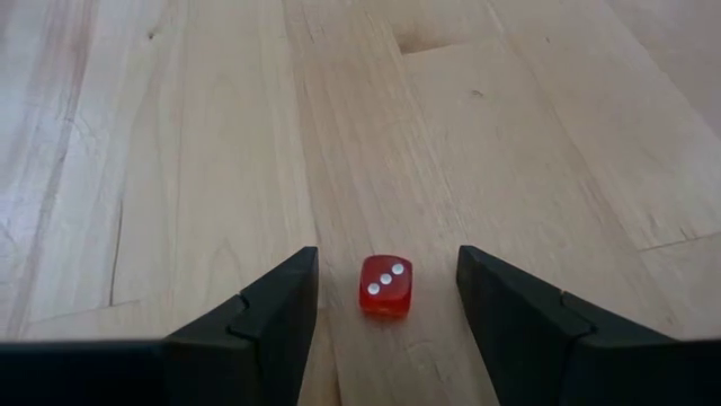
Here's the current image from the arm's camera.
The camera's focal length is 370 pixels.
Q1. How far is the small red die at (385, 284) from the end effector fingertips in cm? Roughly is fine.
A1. 1 cm.

